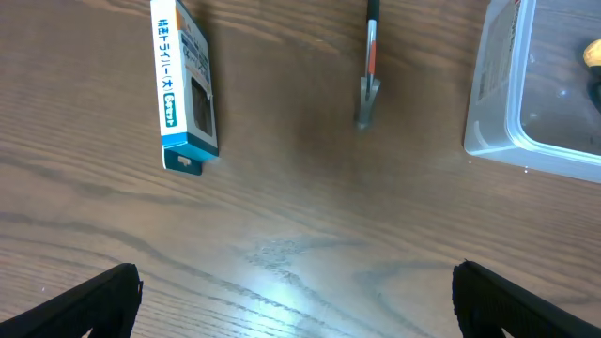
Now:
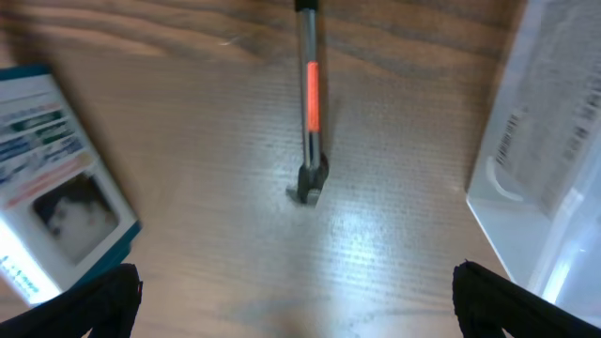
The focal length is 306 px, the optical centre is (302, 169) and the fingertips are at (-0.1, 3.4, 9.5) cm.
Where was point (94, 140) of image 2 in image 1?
[213, 84]
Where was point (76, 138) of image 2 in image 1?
[208, 76]
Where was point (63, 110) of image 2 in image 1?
[205, 56]
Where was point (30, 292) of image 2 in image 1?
[170, 125]
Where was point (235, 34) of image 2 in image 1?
[327, 37]
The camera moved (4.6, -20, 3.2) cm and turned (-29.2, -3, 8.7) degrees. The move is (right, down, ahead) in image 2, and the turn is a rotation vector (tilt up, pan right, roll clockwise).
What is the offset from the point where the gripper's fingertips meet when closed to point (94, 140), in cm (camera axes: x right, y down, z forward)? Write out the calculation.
Match in image 1: (213, 84)
Lens distortion: small
With the camera's turn undone = (213, 84) rotated by (29.2, 3, -8.7) degrees = (174, -108)
Disparity in y = -108 - 140 = -248 px
Pixels from centre = -108 - 169 = -277 px
Depth = (focal length * move down - pixels from centre * move ahead) / disparity = (306 * (-20) - (-277) * 3.2) / (-248) = (-6120 - (-886.4)) / (-248) = -5233.6 / (-248) = 21.1 cm
Right of the camera ~ -14.6 cm
Down from the camera ~ -2.0 cm
Offset = (right, down, depth) - fingertips = (-14.6, -2.0, 21.1) - (-0.1, 3.4, 9.5) = (-14.5, -5.4, 11.6) cm
Would closing now pinch that exact spot? no
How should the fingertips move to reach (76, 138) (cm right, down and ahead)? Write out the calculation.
Match in image 1: (208, 76)
Lens distortion: small
With the camera's turn undone = (208, 76) rotated by (29.2, 3, -8.7) degrees = (164, -120)
Disparity in y = -120 - 138 = -258 px
Pixels from centre = -120 - 169 = -289 px
Depth = (focal length * move down - pixels from centre * move ahead) / disparity = (306 * (-20) - (-289) * 3.2) / (-258) = (-6120 - (-924.8)) / (-258) = -5195.2 / (-258) = 20.1 cm
Right of the camera ~ -15.1 cm
Down from the camera ~ -2.1 cm
Offset = (right, down, depth) - fingertips = (-15.1, -2.1, 20.1) - (-0.1, 3.4, 9.5) = (-15.0, -5.5, 10.6) cm
Would closing now pinch that exact spot? no
